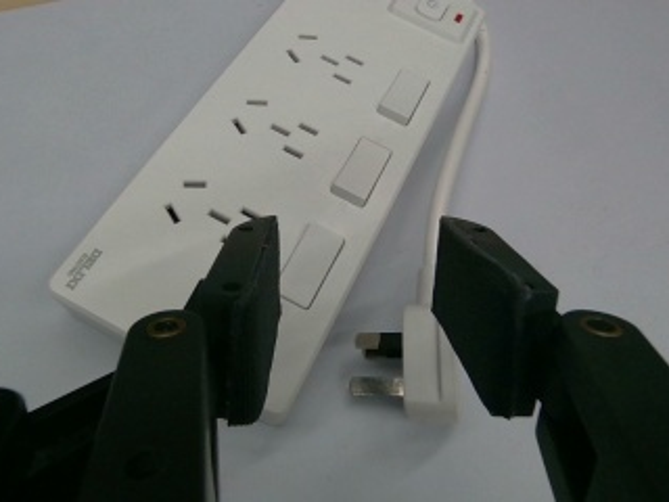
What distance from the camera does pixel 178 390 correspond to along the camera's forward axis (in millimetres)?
61

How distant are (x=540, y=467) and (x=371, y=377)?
68 millimetres

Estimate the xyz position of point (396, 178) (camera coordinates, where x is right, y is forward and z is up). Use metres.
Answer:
(0.024, 0.176, 0.028)

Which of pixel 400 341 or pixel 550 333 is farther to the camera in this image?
pixel 400 341

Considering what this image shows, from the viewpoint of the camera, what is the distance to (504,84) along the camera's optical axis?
0.233 meters

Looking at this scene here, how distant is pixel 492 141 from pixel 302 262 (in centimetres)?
12.0

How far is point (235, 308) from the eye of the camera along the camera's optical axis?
0.076 m

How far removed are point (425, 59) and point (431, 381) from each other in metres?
0.143

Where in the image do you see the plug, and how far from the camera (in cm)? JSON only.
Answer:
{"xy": [419, 367], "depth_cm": 13.9}

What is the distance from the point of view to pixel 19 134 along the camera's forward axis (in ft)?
0.610

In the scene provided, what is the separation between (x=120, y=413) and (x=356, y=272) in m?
0.107

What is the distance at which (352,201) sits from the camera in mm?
168

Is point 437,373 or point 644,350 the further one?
point 437,373

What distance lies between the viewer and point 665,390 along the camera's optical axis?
0.202 ft

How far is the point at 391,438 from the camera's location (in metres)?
0.158

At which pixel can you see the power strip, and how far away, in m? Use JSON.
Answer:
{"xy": [283, 157], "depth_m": 0.172}

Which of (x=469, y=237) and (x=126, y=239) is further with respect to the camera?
(x=126, y=239)

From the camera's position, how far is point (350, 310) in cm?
17.5

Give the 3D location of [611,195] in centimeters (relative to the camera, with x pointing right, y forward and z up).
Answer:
(13.1, 21.5, 2.6)
